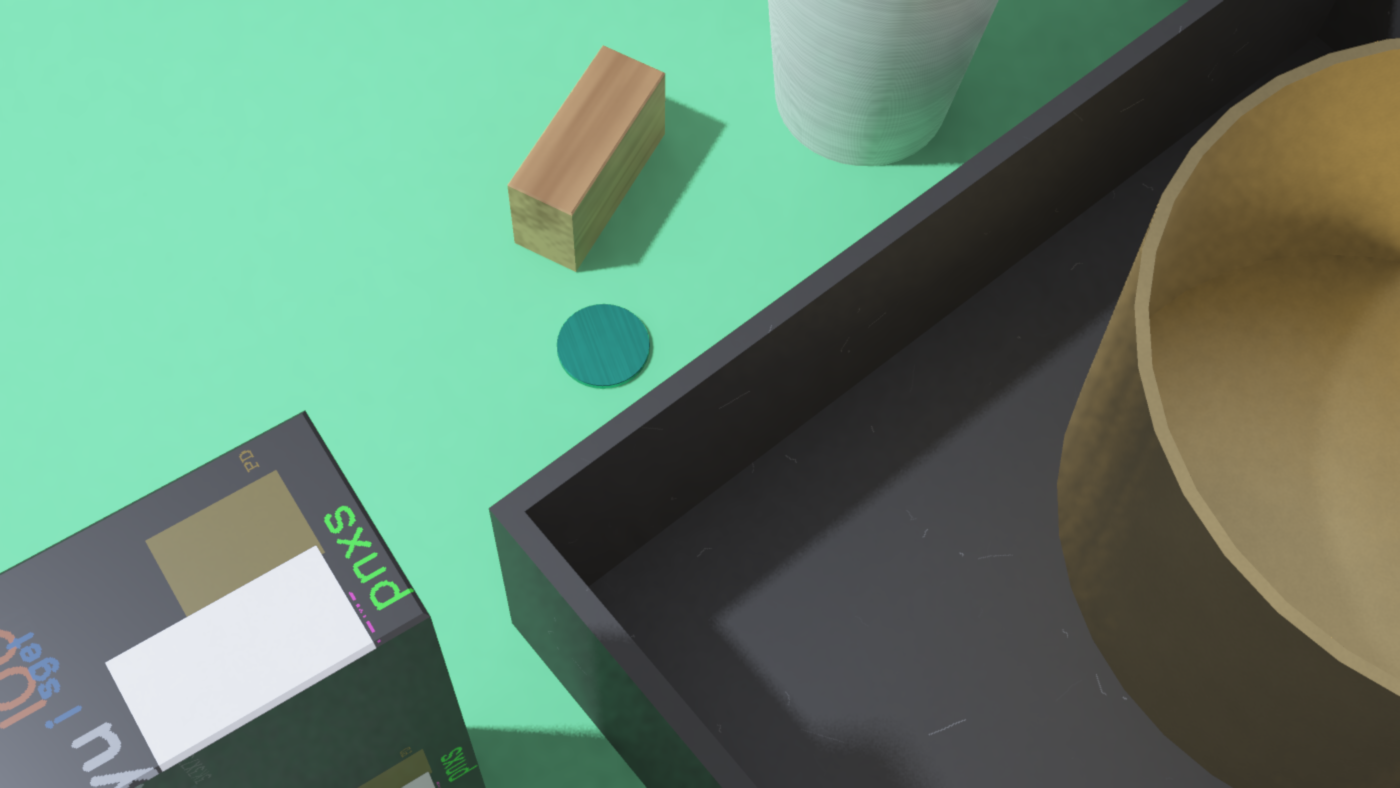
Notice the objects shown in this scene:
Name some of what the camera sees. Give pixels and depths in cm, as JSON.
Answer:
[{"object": "coin", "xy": [603, 346], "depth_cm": 49.1}]

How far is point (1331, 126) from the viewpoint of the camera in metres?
0.446

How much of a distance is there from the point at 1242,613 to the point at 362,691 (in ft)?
0.615

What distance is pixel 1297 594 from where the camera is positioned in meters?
0.460

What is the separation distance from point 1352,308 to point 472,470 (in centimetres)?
24.1

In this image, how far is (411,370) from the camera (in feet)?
1.604

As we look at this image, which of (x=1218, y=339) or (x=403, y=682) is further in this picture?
(x=1218, y=339)

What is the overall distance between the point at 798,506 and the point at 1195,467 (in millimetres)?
104

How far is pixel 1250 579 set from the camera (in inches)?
14.32

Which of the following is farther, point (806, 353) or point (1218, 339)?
point (1218, 339)

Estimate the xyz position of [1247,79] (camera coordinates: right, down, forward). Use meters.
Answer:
(0.158, -0.091, 0.526)

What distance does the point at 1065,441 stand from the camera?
47.6 centimetres

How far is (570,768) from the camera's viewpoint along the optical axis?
0.442 meters

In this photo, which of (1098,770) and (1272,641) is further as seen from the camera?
(1098,770)

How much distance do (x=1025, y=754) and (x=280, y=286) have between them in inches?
9.17

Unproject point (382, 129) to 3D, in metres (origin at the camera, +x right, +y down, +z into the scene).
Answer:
(-0.091, -0.076, 0.523)

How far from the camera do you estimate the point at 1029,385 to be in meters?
0.488

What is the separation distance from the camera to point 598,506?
1.379 feet
